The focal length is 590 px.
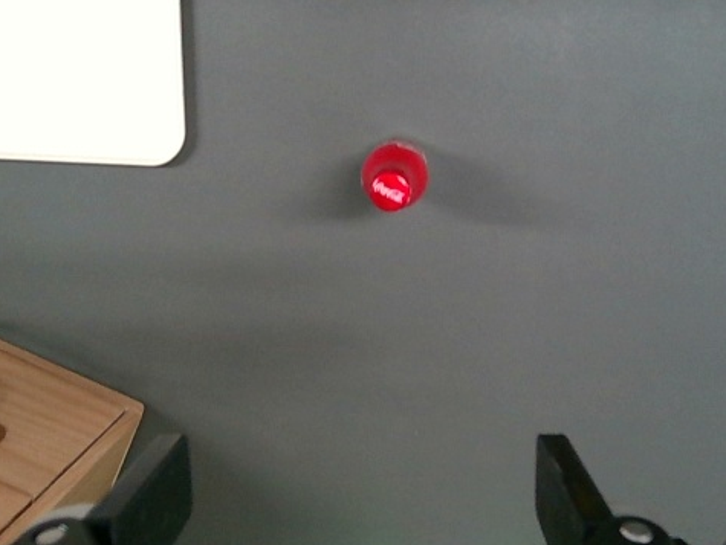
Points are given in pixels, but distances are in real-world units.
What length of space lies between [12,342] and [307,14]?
45.5 cm

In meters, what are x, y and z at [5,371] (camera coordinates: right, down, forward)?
(-0.351, 0.097, 0.598)

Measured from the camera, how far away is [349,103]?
0.546m

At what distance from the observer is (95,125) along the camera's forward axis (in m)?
0.569

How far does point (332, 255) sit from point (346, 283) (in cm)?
3.1

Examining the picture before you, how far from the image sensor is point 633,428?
2.008 ft

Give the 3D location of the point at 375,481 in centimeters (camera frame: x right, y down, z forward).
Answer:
(1.4, 22.7, 64.9)

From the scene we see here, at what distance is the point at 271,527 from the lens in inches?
26.54

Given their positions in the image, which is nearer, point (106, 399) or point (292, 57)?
point (292, 57)

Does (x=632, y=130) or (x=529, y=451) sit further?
(x=529, y=451)

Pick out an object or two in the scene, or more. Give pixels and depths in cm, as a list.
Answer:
- red cap (393, 177): 39.0 cm

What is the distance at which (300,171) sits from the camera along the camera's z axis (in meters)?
0.566

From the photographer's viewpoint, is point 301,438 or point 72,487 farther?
point 301,438

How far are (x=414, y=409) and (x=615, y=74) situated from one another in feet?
1.266

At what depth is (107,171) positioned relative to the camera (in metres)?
0.580

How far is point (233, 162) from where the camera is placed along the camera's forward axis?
0.569 metres

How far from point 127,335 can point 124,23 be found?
12.09 inches

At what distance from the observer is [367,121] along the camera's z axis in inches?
21.62
